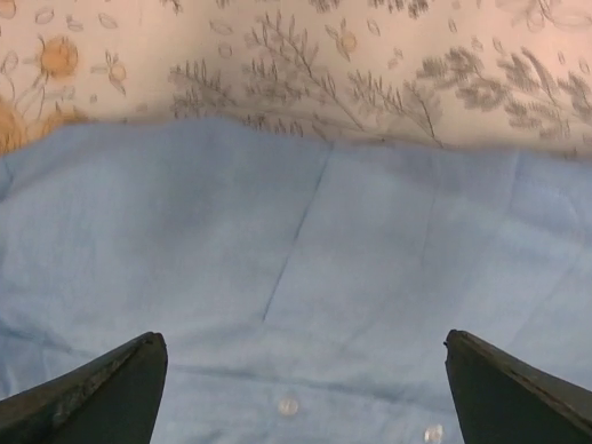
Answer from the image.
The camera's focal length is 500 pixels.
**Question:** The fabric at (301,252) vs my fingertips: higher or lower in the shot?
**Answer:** Higher

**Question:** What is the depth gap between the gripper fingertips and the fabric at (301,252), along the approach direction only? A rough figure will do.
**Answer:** ~0.10 meters

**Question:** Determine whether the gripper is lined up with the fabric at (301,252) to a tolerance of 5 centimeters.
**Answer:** Nope

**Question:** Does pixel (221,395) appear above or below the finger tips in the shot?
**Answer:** Below

